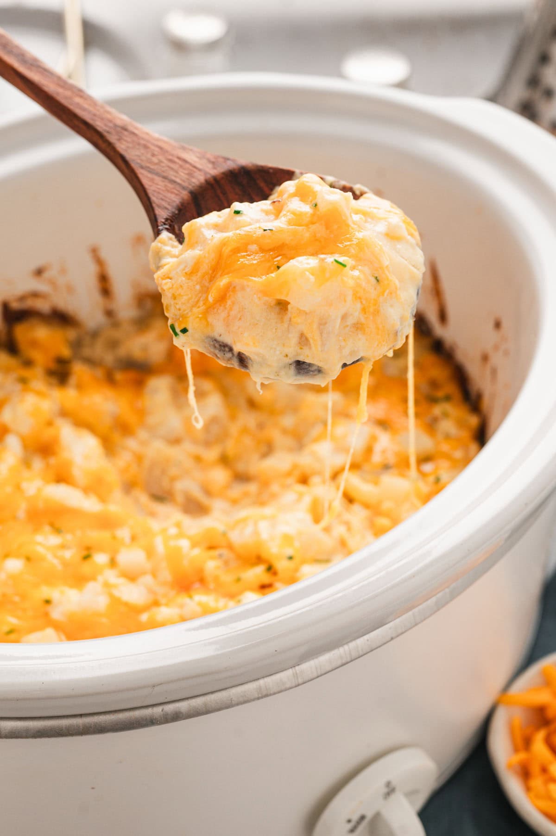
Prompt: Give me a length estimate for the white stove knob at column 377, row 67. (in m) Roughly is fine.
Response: 0.04 m

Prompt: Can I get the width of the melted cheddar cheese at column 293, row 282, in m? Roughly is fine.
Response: 0.09 m

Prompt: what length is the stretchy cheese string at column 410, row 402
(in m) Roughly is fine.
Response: 0.06 m

